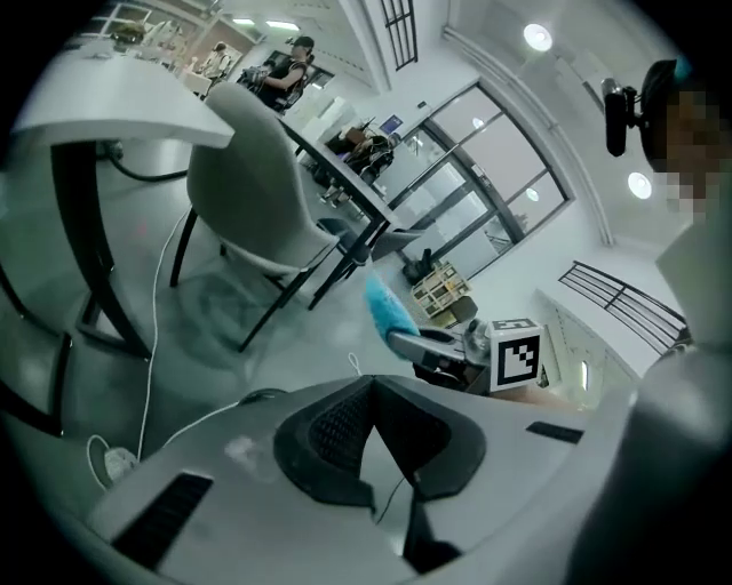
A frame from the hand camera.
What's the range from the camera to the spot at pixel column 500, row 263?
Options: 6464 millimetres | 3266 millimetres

3266 millimetres

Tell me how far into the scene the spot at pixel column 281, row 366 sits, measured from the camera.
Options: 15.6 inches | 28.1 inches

28.1 inches

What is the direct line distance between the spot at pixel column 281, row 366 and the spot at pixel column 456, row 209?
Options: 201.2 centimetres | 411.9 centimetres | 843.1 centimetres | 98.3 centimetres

411.9 centimetres

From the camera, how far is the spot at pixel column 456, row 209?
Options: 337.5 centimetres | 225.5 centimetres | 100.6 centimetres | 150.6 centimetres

337.5 centimetres

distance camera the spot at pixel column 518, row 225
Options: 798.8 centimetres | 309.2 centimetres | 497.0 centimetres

309.2 centimetres

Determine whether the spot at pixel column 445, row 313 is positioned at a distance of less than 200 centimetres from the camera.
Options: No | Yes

No

